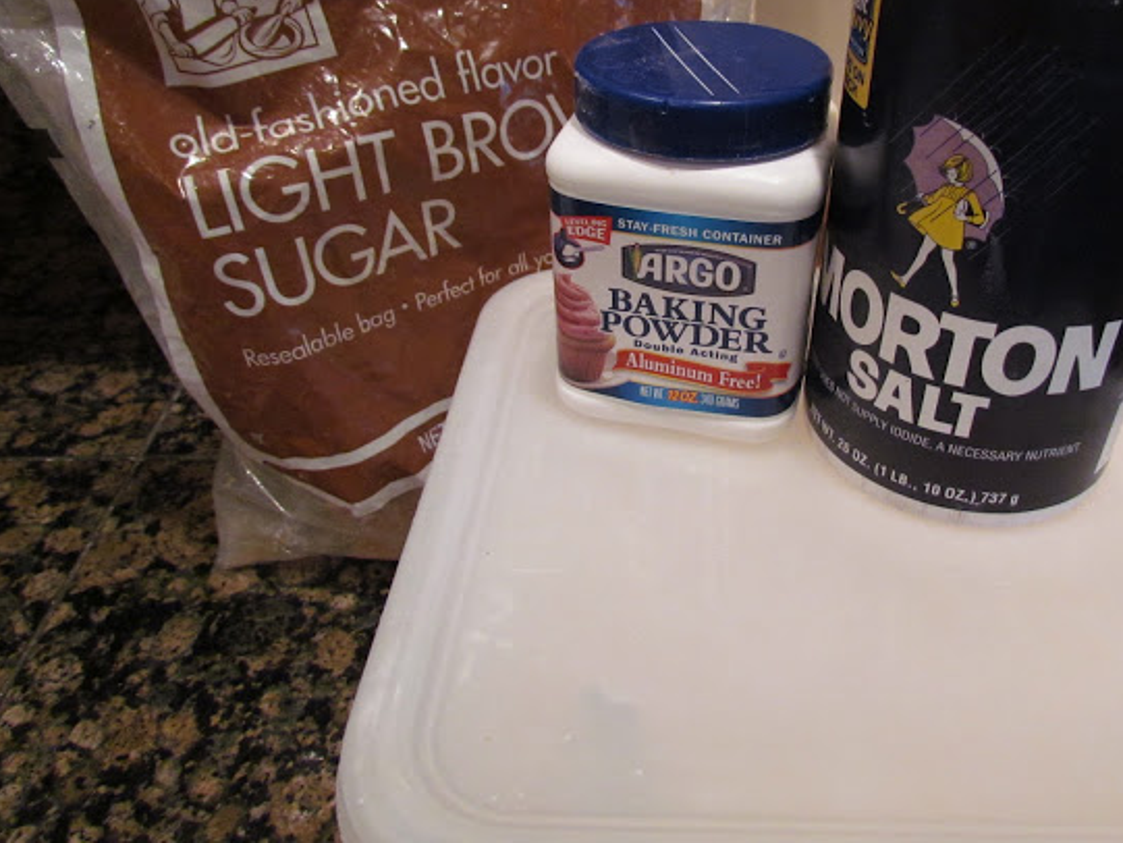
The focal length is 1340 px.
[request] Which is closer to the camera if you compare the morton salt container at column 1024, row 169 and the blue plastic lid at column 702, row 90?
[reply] The nearer to the camera, of the morton salt container at column 1024, row 169 and the blue plastic lid at column 702, row 90, is the morton salt container.
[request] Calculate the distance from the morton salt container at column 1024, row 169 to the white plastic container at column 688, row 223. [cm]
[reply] In the real scene, the morton salt container at column 1024, row 169 and the white plastic container at column 688, row 223 are separated by 8.4cm, point to point.
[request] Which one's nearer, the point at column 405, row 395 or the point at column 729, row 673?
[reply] Between the point at column 405, row 395 and the point at column 729, row 673, the one closer to the camera is the point at column 729, row 673.
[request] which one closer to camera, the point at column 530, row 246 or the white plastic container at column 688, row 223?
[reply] Looking at the point at column 530, row 246 and the white plastic container at column 688, row 223, the camera sits closer to the white plastic container at column 688, row 223.
